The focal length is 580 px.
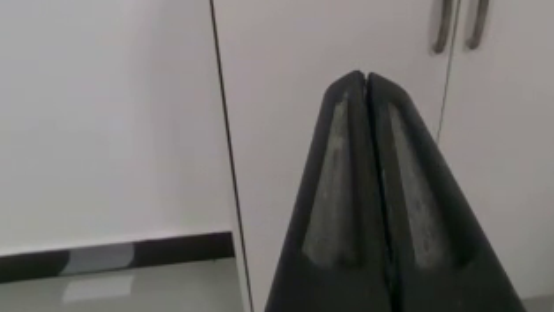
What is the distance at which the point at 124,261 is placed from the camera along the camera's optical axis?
1404mm

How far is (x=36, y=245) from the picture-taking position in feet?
4.687

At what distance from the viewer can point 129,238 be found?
56.11 inches

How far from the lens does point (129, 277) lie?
1383 millimetres

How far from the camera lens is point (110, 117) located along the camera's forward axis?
1.184 meters

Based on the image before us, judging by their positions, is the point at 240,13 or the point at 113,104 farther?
the point at 113,104

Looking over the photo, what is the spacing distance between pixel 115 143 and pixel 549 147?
839mm

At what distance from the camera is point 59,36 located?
1055mm

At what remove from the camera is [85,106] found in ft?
3.818

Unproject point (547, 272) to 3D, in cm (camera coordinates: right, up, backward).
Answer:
(53.0, -22.7, -111.0)

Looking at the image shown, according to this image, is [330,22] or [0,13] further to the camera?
[0,13]

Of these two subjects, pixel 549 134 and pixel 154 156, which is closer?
pixel 549 134

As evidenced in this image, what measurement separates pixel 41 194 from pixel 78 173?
107mm

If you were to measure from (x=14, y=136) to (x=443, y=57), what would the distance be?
87.7 cm

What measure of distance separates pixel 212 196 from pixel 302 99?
59.6cm

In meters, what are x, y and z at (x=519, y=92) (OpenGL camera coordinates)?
(0.352, 0.092, -0.811)

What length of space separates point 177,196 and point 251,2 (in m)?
0.735

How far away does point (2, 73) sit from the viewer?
1101mm

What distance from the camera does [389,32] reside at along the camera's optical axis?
738mm

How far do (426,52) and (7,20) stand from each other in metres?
0.727

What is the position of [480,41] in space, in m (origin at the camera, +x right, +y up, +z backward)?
(0.275, 0.155, -0.753)
